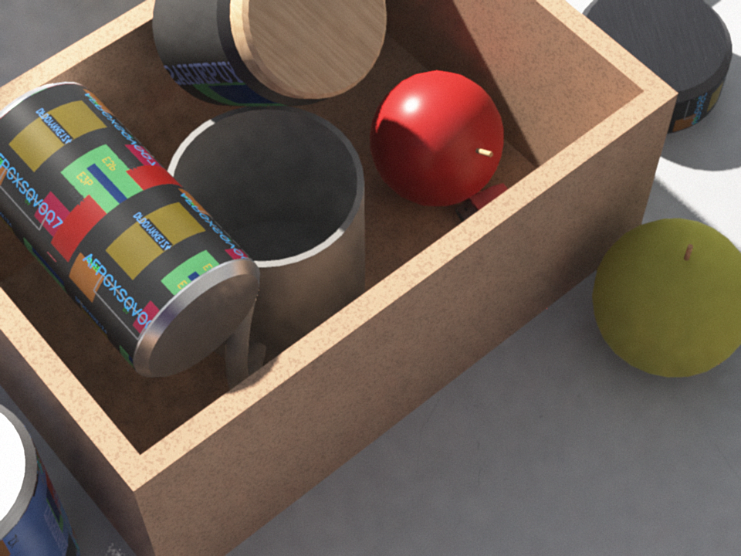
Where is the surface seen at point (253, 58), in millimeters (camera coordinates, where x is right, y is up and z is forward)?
(-48, 91, 609)

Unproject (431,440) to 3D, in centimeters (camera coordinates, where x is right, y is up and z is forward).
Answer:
(2.9, -7.8, 70.6)

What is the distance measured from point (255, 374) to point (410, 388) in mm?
121

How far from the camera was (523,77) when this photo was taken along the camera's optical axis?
743 millimetres

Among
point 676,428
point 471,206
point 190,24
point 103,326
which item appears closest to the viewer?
point 103,326

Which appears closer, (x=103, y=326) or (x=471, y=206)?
(x=103, y=326)

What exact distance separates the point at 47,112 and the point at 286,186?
15.8 centimetres

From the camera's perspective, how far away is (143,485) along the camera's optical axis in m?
0.565

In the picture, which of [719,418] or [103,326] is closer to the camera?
[103,326]

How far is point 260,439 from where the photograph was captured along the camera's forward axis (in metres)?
0.612

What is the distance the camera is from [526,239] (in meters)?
0.660

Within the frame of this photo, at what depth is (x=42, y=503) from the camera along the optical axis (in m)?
0.594

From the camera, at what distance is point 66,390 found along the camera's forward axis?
1.921ft

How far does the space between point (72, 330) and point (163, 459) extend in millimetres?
184

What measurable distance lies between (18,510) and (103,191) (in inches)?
5.15

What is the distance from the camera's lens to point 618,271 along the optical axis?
686 mm

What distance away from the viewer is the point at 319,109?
807 millimetres
